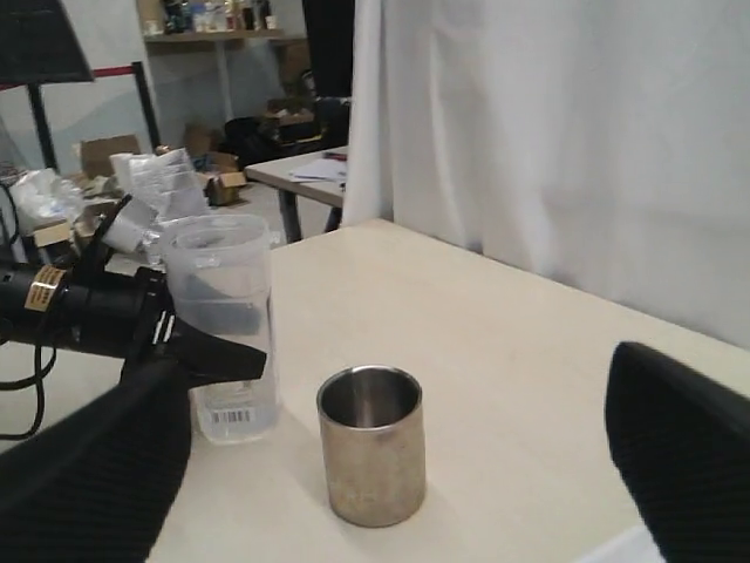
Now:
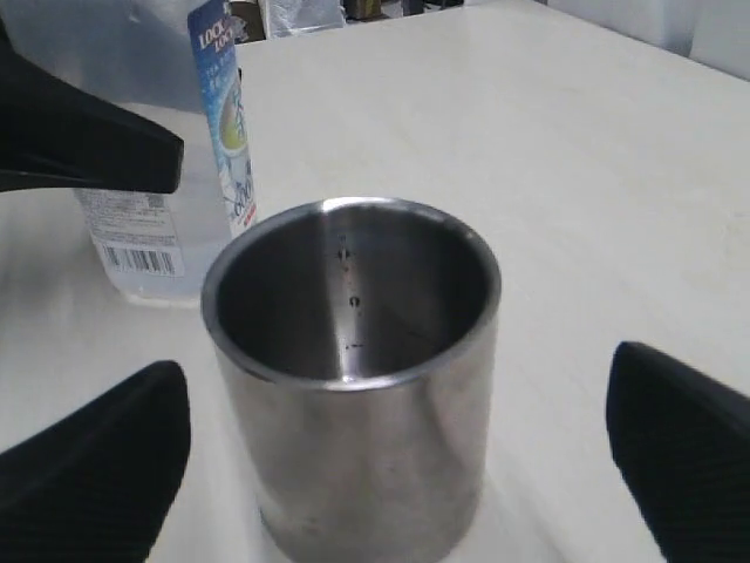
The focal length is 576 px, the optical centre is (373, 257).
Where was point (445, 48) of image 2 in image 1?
[340, 261]
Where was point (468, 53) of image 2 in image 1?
[355, 263]
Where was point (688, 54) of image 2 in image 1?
[482, 253]
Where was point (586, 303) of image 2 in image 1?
[453, 401]
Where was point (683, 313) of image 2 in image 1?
[496, 398]
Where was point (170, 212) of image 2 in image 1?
[252, 388]
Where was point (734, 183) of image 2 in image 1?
[513, 329]
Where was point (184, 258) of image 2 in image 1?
[256, 412]
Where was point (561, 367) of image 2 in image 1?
[448, 431]
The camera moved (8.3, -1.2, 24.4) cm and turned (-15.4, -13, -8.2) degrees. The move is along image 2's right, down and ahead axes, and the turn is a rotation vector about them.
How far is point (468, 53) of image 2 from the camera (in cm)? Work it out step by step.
Same point in image 1: (355, 263)
Lens distortion: small
With the camera's turn undone = (355, 263) rotated by (15.4, 13, 8.2) degrees = (500, 110)
Disparity in y = 110 − 53 = 57 px
Pixels from centre = 110 − 257 = -147 px
Depth = (focal length × move down − pixels from centre × move ahead) / disparity = (576 × (-1.2) − (-147) × 24.4) / 57 = (-691.2 − (-3586.8)) / 57 = 2895.6 / 57 = 50.8 cm
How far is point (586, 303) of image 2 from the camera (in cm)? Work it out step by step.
Same point in image 1: (453, 401)
Lens distortion: small
With the camera's turn undone = (453, 401) rotated by (15.4, 13, 8.2) degrees = (577, 266)
Disparity in y = 266 − 303 = -37 px
Pixels from centre = 266 − 257 = 9 px
Depth = (focal length × move down − pixels from centre × move ahead) / disparity = (576 × (-1.2) − 9 × 24.4) / (-37) = (-691.2 − 219.6) / (-37) = -910.8 / (-37) = 24.6 cm
